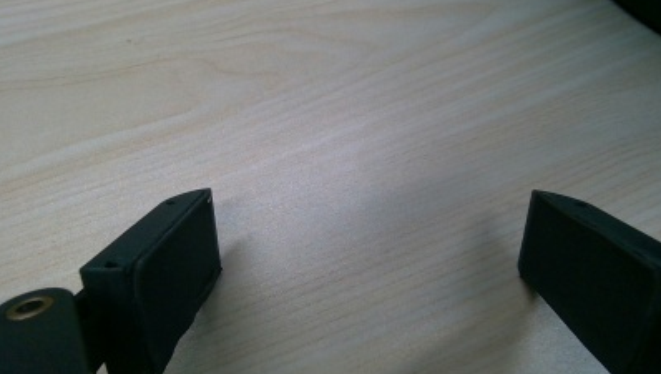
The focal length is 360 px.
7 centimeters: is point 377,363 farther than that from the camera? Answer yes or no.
yes

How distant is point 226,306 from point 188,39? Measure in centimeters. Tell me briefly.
Roughly 10.8 centimeters.

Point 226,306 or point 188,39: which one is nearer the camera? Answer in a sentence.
The closer one is point 226,306.

